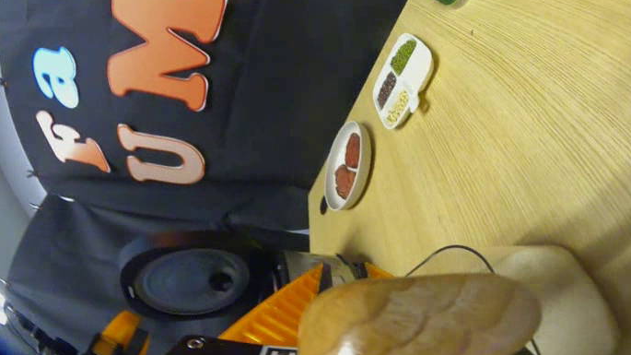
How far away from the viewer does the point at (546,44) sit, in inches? 7.7 in.
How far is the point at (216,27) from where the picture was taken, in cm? 55.9 cm.
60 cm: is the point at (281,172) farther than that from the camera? Yes.
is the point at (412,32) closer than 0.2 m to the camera No.
